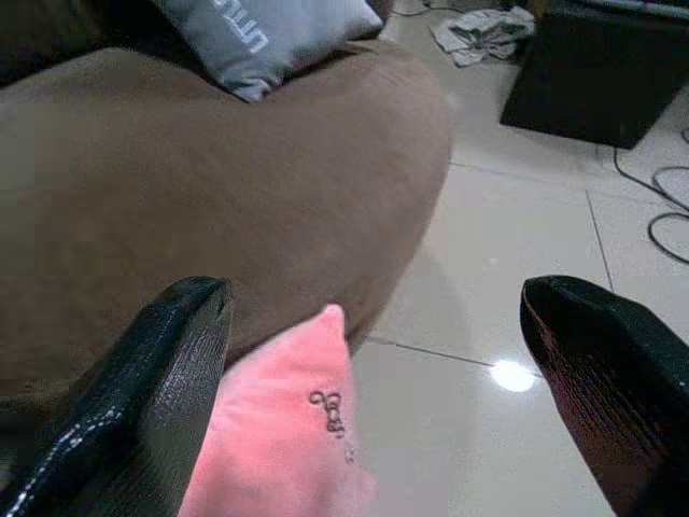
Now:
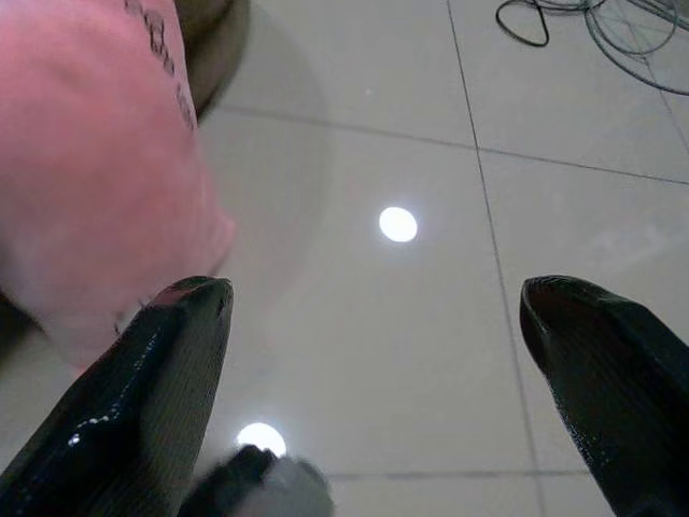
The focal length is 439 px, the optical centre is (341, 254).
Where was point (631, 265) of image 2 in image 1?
out of view
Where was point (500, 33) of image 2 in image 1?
[655, 251]
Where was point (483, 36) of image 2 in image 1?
[636, 258]
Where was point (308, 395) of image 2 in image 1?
out of view
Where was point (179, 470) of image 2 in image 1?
on the gripper
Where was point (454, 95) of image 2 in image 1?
hidden
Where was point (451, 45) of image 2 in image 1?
[601, 270]
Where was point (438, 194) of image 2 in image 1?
hidden
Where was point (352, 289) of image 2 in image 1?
out of view
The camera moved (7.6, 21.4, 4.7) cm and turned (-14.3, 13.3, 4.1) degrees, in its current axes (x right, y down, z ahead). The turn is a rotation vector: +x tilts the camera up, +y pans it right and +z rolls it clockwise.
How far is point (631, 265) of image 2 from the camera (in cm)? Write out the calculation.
Match in image 1: out of view, so can't triangulate
Depth ≈ 80.1 cm
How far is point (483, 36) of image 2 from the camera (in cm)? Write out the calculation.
Match in image 1: (636, 258)
Lens distortion: small
Corrected for the turn = (636, 258) rotated by (14.3, -13.3, -4.1) degrees = (508, 136)
Disparity in y = 136 - 36 = 100 px
Pixels from centre = 136 - 254 = -118 px
Depth = (focal length × move down - pixels from centre × move ahead) / disparity = (439 × 21.4 - (-118) × 4.7) / 100 = (9394.6 - (-554.6)) / 100 = 9949.2 / 100 = 99.5 cm
